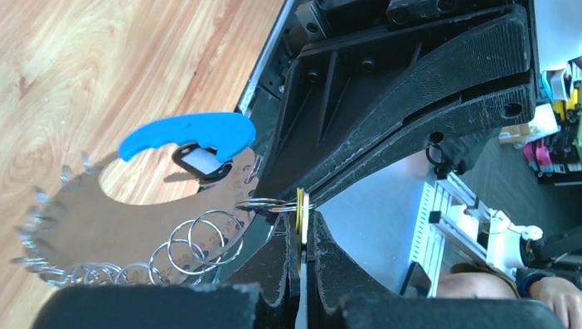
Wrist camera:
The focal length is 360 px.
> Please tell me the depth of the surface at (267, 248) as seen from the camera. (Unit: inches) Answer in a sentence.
I'd say 3.9 inches.
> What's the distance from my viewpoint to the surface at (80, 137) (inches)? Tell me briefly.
Close to 15.0 inches.
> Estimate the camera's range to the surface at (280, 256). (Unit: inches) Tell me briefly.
About 3.6 inches from the camera.
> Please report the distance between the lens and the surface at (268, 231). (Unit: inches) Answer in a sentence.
It's about 19.8 inches away.
